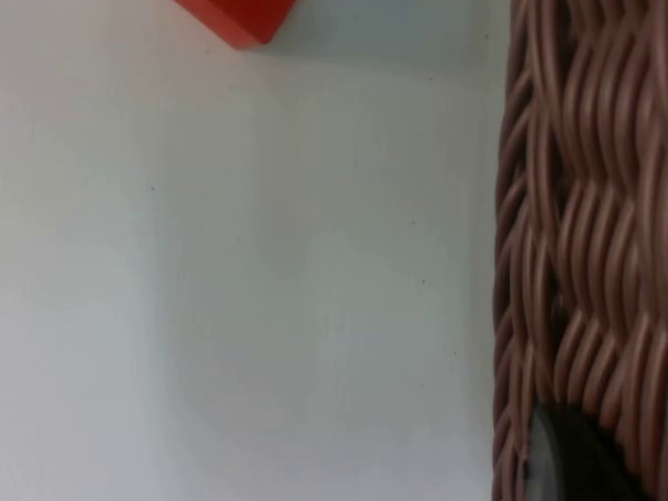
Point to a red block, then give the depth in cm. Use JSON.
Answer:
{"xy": [235, 10], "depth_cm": 17.0}

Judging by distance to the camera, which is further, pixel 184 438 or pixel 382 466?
pixel 382 466

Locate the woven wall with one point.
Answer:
[588, 255]

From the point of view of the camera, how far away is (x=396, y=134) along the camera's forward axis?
0.225 m

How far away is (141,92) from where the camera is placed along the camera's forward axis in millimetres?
194

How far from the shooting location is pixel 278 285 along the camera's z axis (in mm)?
221

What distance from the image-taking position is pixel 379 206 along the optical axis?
0.229 meters

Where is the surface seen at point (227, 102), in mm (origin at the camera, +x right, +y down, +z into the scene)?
(-32, -44, 203)

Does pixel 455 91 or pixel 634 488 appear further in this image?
pixel 455 91

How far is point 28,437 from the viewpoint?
202mm

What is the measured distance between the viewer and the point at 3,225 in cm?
18.8

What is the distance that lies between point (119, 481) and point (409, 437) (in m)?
0.104

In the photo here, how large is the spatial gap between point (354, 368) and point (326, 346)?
0.047ft

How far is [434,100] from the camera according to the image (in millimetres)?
228

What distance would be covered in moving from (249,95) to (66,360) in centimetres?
9.6

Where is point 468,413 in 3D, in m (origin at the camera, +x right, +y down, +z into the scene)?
(0.052, 0.063, 0.260)

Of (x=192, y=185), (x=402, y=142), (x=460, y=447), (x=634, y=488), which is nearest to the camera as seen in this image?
(x=634, y=488)

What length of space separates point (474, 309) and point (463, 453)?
5.9 centimetres

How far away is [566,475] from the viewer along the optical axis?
115 mm
